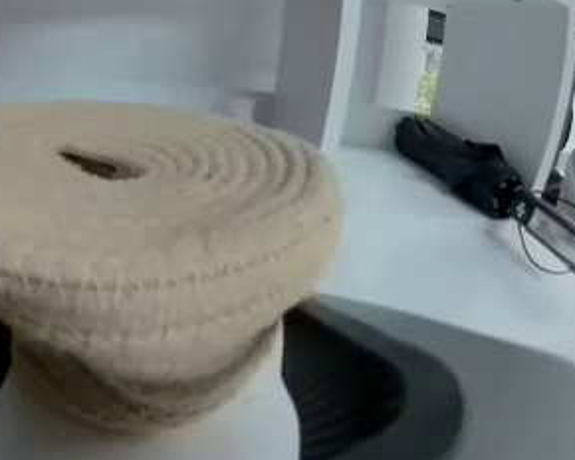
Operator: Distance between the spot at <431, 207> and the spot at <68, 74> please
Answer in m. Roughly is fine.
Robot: 0.64
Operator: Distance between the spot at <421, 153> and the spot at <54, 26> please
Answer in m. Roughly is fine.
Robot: 0.68
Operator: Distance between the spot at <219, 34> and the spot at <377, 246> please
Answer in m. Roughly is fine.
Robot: 0.44
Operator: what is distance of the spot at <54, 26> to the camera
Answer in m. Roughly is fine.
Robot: 0.35
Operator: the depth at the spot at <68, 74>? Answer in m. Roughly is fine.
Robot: 0.41
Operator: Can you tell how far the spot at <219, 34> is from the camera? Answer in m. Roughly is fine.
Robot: 0.46
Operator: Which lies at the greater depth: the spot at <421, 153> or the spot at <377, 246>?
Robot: spot at <421, 153>
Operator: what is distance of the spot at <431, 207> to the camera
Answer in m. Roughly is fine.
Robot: 0.36
